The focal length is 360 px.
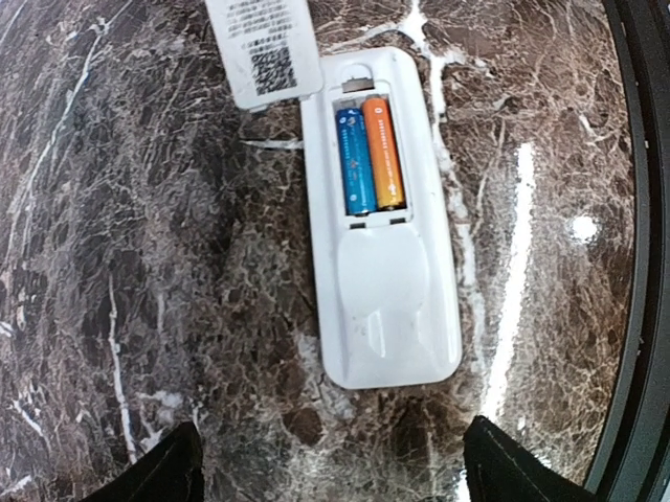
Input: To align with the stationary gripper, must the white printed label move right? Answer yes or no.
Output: Yes
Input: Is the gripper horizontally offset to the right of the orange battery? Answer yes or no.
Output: No
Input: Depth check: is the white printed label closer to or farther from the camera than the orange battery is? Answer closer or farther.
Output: Closer
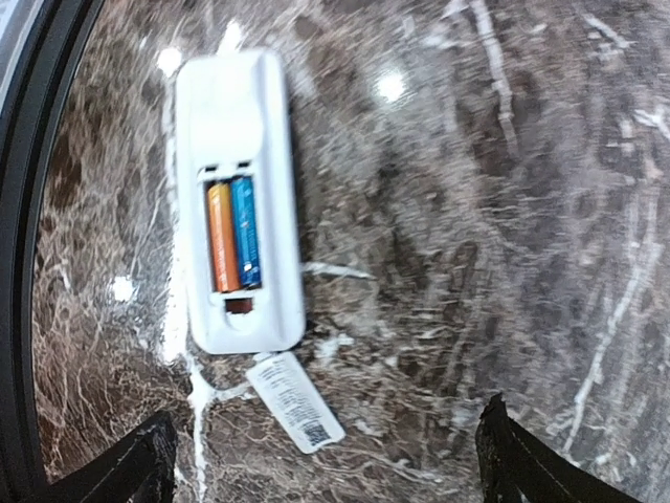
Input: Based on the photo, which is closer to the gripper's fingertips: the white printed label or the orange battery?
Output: The white printed label
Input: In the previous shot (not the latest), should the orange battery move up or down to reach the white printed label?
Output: Up
